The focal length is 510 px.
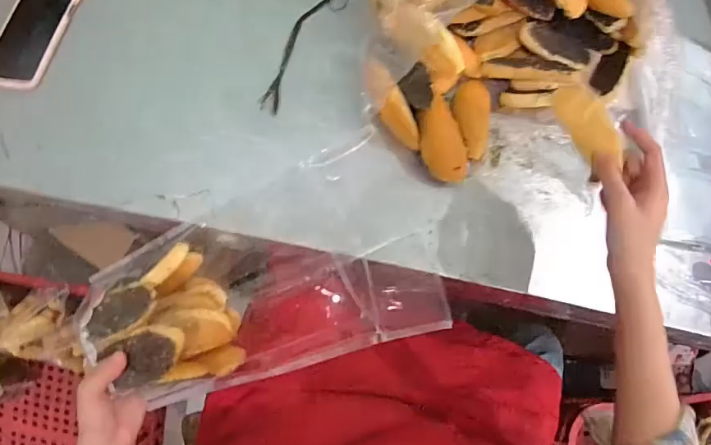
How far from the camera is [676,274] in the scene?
1.667ft

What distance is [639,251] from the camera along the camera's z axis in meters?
0.355

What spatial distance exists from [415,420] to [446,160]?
253 millimetres

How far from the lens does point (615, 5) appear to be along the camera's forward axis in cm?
45.9

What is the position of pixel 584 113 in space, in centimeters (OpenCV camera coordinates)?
(19.9, -9.8, 40.2)

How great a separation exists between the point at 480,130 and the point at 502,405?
0.984ft

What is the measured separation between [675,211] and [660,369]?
257mm

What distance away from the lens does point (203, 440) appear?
45.7cm

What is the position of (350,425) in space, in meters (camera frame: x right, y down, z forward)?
(-0.003, 0.191, 0.451)

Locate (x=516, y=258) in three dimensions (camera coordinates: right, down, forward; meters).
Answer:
(0.159, 0.033, 0.481)

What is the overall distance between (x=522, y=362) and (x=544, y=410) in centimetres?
6.8

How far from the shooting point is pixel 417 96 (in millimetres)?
467

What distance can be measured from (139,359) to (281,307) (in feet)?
0.540

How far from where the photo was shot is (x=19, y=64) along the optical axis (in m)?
0.428

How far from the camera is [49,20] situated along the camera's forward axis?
450mm

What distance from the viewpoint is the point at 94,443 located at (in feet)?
1.181

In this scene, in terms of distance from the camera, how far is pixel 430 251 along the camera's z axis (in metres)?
0.461
